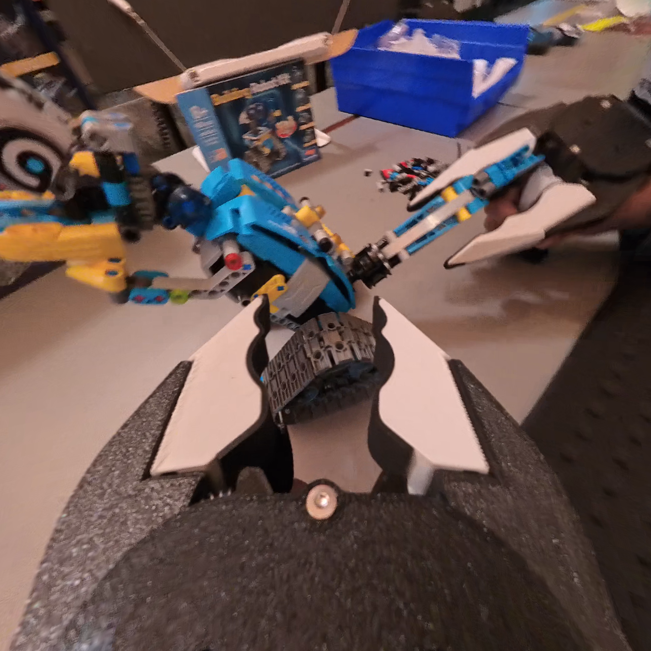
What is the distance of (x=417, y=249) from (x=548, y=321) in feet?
0.53

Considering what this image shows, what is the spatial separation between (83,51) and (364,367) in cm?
43.9

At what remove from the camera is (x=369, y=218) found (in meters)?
0.37

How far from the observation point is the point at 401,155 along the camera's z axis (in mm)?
454

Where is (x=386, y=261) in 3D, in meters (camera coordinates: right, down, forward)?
(0.044, -0.047, 0.198)

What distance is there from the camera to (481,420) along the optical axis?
2.83 inches

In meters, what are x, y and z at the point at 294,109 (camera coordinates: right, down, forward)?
(-0.047, -0.320, 0.405)

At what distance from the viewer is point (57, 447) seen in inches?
8.85

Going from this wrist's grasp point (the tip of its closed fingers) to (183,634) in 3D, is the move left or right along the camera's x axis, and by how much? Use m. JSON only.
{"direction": "left", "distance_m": 0.020}

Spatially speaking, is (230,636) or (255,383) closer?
(230,636)

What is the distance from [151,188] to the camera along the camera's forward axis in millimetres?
117

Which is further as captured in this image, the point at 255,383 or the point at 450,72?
the point at 450,72

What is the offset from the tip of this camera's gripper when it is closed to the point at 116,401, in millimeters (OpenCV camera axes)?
(-187, 83, 91)

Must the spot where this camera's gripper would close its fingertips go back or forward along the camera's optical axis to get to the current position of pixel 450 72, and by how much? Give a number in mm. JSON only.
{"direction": "forward", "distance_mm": 254}

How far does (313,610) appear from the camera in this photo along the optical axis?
4.0 centimetres

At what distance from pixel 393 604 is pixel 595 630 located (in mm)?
31

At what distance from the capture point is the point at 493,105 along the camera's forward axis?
530 millimetres

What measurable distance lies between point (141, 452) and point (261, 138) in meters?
0.46

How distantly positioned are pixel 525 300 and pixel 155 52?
19.26 inches

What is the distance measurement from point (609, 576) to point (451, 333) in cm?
17.2

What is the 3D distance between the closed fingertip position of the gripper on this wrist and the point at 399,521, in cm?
11.6

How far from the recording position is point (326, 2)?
14.41 inches

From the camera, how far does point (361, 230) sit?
1.156 feet

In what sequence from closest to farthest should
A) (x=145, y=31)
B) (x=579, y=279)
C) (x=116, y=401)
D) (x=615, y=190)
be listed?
(x=615, y=190), (x=116, y=401), (x=579, y=279), (x=145, y=31)

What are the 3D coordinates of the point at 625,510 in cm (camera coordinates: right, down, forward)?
(17.4, 10.7, 15.9)

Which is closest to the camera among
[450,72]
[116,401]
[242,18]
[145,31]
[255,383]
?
[255,383]

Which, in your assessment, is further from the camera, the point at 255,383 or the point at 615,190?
the point at 615,190
